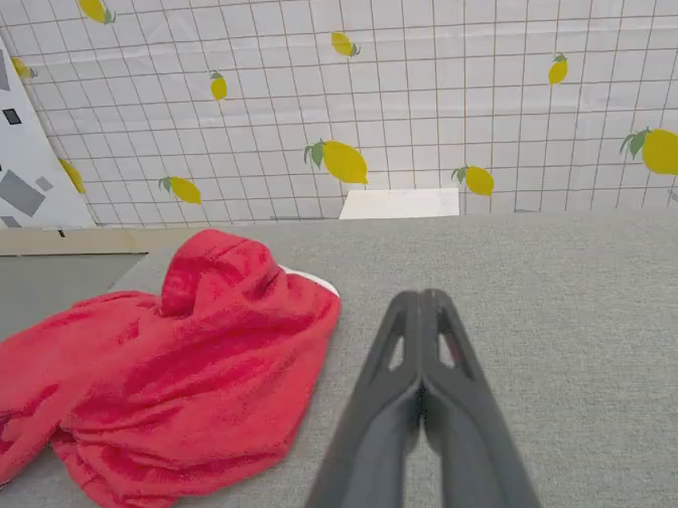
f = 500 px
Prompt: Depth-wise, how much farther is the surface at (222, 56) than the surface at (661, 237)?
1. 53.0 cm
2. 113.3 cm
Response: 1

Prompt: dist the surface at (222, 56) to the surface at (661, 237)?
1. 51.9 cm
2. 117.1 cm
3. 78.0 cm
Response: 3

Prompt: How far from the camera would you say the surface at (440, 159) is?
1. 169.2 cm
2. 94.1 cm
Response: 2

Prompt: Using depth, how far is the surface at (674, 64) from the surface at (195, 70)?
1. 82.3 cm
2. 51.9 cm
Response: 1

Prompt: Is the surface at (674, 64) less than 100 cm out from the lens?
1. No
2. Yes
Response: 2

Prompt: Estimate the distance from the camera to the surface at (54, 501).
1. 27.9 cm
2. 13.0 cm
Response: 1

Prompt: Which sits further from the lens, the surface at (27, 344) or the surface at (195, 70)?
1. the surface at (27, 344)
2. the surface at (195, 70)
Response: 2

